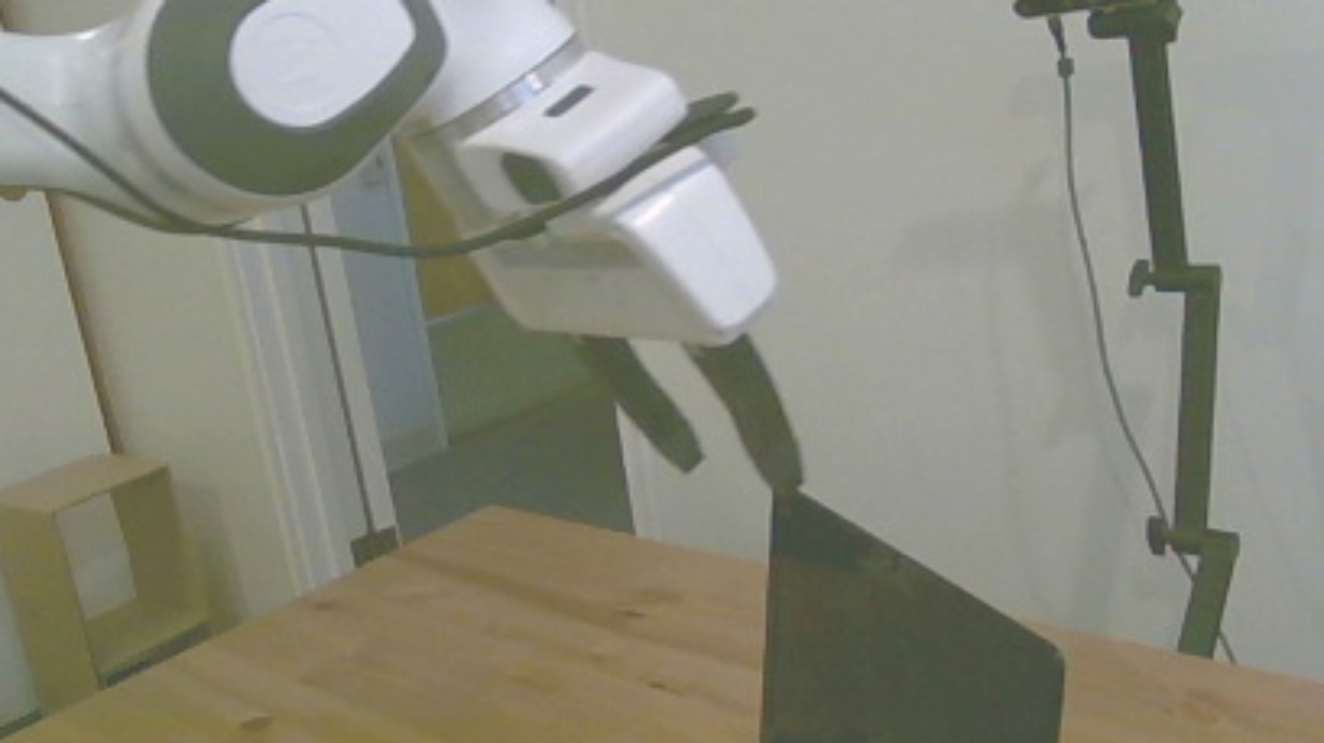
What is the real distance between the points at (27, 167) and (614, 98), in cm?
23.9
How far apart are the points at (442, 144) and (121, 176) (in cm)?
12.8
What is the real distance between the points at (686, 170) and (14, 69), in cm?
27.1
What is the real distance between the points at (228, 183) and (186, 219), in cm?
8.2
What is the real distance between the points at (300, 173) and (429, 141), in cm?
7.7
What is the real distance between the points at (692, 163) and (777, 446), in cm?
14.6
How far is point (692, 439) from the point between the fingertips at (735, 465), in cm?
4.1
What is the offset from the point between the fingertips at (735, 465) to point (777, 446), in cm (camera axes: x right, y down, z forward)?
1.7, -1.3, -4.9
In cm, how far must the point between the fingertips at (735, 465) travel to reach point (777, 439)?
5.5
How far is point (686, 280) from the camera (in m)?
0.496
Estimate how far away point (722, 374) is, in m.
0.553
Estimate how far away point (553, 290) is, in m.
0.602
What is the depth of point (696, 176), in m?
0.500
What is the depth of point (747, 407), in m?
0.566
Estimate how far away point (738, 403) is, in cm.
56.2
